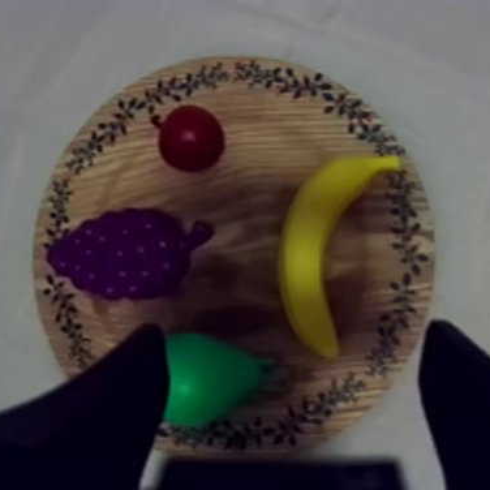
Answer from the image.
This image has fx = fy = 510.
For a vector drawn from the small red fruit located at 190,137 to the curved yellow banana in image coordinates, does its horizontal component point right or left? Right
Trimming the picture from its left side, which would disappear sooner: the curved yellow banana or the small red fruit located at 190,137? The small red fruit
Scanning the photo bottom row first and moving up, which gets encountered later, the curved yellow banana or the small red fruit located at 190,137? The small red fruit
